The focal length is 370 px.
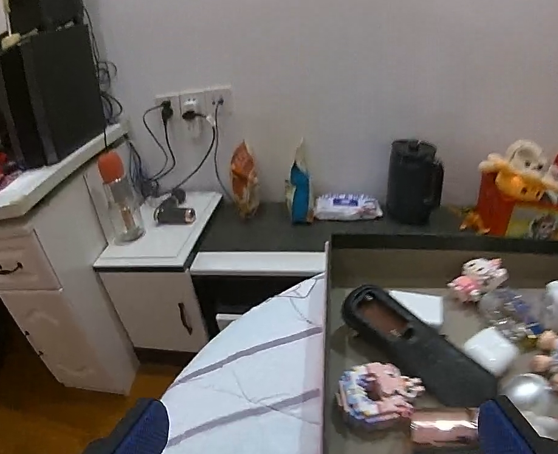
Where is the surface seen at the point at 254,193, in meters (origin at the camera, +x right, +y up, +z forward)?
(-0.075, 0.106, 1.169)

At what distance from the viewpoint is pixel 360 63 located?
3.293ft

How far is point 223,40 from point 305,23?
0.241 meters

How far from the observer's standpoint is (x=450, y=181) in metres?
1.132

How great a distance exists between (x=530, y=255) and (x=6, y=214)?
101.2 cm

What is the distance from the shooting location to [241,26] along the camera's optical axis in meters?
0.993

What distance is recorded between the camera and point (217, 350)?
1.086 ft

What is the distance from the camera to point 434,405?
0.807ft

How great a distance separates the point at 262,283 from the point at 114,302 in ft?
1.582

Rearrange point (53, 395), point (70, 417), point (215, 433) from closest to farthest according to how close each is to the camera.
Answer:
point (215, 433) < point (70, 417) < point (53, 395)

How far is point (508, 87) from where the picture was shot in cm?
94.2

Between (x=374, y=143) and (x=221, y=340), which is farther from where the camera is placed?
(x=374, y=143)

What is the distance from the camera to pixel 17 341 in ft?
4.473

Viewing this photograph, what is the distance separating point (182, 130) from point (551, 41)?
1.202 meters

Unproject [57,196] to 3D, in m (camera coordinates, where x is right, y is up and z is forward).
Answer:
(-0.574, 0.100, 0.851)

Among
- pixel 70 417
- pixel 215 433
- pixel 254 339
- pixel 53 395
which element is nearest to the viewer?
pixel 215 433

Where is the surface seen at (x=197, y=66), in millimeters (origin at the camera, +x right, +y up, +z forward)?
(-256, 502, 1070)

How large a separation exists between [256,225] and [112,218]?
43.5 centimetres

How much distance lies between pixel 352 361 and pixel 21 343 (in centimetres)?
167.6

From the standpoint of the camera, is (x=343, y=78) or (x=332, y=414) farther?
(x=343, y=78)

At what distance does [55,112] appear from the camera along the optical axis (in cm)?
86.9

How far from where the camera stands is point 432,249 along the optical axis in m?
0.365

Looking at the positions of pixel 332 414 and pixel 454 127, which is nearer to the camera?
pixel 332 414
